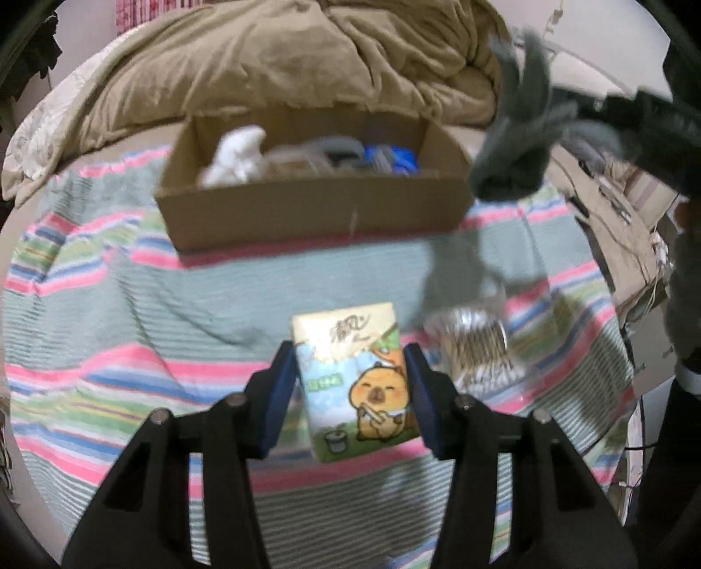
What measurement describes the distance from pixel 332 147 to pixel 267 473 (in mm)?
257

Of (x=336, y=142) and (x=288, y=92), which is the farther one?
(x=288, y=92)

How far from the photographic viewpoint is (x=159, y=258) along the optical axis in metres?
0.17

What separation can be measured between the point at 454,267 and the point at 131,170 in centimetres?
37.5

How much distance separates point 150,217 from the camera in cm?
18.7

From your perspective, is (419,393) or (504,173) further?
(504,173)

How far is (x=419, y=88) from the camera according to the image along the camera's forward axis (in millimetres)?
404

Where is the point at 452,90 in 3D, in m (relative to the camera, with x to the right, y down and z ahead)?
(0.215, -0.398, 0.419)

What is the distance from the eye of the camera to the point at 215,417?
0.07 m

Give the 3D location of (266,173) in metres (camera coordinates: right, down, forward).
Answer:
(-0.064, -0.087, 0.192)

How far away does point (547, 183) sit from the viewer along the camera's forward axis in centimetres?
33.3

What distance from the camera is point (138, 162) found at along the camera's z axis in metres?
0.23

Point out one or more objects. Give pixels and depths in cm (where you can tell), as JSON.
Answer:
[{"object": "tissue pack", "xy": [351, 377], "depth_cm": 10.0}, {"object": "striped towel", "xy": [110, 307]}, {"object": "cardboard box", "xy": [307, 219], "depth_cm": 18.8}, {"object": "white cloth", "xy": [237, 153], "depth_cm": 19.3}]

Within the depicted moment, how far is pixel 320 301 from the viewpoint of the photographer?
18.4cm

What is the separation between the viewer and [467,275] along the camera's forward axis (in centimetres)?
22.0

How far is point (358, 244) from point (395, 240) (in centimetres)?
3.3

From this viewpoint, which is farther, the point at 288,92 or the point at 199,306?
the point at 288,92

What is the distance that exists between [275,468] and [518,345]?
202 millimetres
